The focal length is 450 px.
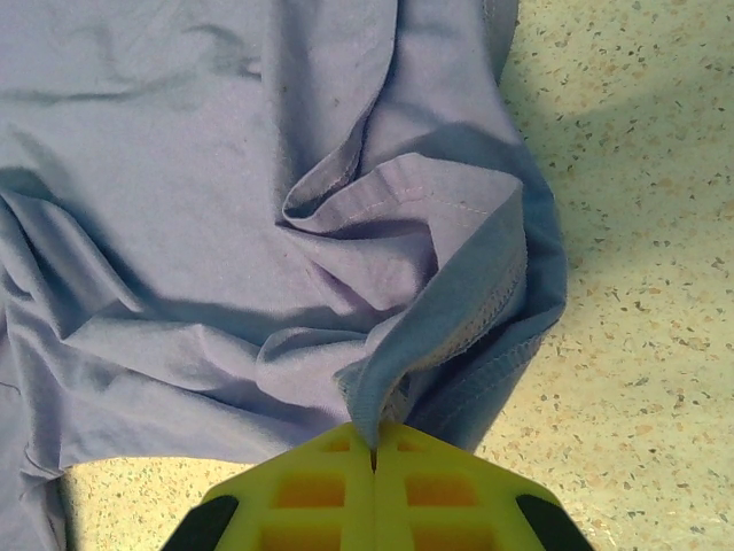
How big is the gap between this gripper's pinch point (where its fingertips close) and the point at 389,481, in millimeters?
26

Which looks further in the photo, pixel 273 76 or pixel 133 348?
pixel 133 348

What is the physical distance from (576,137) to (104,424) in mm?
308

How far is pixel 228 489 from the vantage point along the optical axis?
0.215 ft

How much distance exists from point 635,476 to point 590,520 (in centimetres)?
2.4

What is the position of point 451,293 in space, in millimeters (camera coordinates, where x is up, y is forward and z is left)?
(-3, 101, -18)

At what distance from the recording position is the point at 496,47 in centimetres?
18.9

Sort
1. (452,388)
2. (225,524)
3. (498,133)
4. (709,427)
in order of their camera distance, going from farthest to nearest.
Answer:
1. (498,133)
2. (709,427)
3. (452,388)
4. (225,524)

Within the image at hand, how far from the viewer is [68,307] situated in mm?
292

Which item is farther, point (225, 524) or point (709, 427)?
point (709, 427)

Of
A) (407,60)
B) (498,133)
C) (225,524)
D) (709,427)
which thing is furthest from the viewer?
(407,60)

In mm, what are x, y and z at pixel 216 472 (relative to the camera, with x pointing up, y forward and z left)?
(-106, 246, 84)

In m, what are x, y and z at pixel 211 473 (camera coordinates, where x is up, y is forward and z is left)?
(-0.107, 0.247, 0.087)

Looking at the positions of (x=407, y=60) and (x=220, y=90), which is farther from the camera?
(x=220, y=90)

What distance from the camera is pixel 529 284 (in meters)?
0.17

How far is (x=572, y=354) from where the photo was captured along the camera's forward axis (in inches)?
6.71

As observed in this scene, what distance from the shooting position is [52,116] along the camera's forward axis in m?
0.35

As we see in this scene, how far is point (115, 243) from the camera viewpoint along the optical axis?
0.30 m

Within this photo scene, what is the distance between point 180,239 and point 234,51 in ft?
0.38

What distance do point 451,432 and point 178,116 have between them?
26.1 cm

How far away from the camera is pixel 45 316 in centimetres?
28.8

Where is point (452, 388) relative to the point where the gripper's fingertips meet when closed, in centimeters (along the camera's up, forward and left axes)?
(0.4, 3.3, -2.2)

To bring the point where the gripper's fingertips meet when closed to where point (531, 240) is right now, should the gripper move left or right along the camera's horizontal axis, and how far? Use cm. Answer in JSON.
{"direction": "right", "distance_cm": 6.0}

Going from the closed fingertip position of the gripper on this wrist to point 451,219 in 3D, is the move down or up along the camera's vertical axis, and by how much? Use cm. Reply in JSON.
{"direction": "up", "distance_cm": 5.8}

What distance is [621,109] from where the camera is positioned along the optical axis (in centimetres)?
16.9

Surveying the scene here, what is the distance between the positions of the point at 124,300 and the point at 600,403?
263mm

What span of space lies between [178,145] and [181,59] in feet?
0.19
